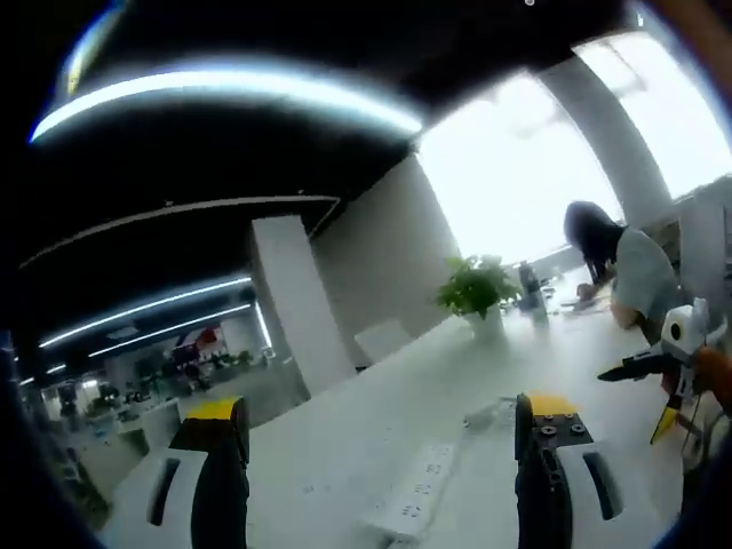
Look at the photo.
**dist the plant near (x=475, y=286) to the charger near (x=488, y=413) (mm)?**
around 580 millimeters

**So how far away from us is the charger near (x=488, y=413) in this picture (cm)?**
around 39.0 centimeters

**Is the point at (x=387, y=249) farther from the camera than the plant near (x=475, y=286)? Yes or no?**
yes

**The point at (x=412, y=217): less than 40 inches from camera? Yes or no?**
no

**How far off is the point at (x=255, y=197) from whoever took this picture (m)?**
around 2.594 meters

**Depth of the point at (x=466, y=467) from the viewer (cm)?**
around 29.0 centimeters

